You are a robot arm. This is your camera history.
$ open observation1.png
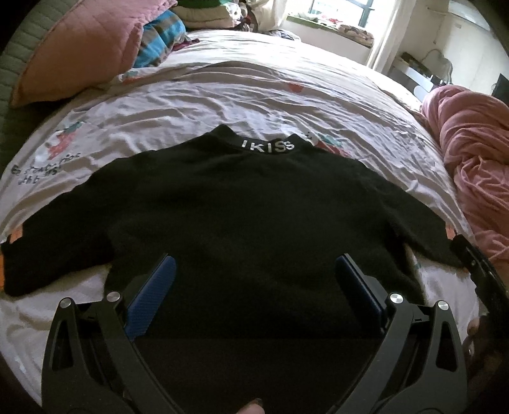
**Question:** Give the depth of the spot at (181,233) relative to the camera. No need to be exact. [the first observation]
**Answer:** ~21 cm

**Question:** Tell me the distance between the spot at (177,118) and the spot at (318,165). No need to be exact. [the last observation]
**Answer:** ~27 cm

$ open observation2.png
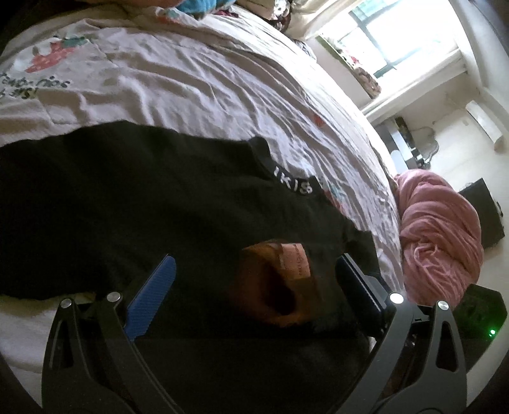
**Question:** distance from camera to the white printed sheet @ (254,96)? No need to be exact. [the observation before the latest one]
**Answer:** ~41 cm

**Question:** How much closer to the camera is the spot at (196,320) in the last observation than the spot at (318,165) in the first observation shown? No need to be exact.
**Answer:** 17 cm

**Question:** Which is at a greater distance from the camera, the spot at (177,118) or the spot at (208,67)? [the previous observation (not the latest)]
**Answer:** The spot at (208,67)

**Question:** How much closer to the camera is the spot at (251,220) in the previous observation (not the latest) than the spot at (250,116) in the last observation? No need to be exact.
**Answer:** 7 cm

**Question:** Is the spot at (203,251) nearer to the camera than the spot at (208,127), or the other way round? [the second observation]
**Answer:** The spot at (203,251)

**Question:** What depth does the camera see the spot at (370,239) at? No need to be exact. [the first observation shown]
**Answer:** ~24 cm

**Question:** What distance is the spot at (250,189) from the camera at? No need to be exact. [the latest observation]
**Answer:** ~23 cm

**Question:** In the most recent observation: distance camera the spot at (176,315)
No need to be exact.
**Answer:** ~13 cm

